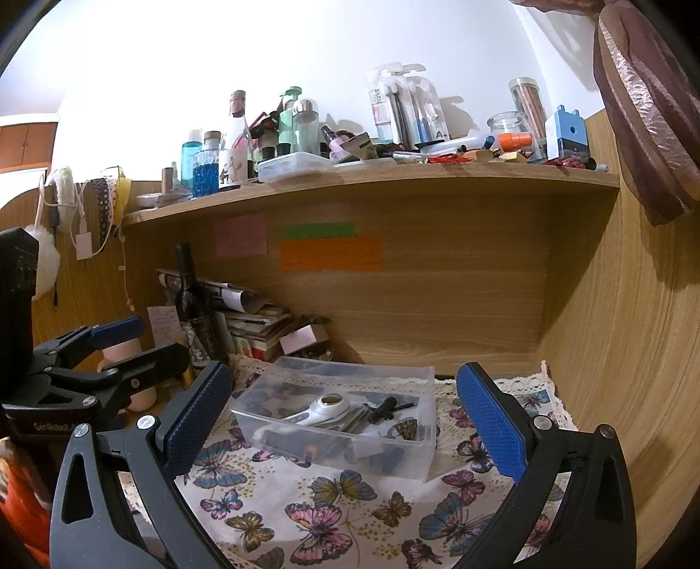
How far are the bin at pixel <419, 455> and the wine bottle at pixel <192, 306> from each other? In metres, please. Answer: approx. 0.408 metres
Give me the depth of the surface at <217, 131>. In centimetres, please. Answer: approx. 34.2 centimetres
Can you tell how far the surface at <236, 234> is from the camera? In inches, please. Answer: approx. 21.9 inches
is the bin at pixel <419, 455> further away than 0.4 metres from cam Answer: nope
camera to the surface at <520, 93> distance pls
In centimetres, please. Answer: approx. 27.3 centimetres
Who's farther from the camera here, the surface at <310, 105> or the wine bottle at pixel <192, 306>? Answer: the wine bottle at pixel <192, 306>
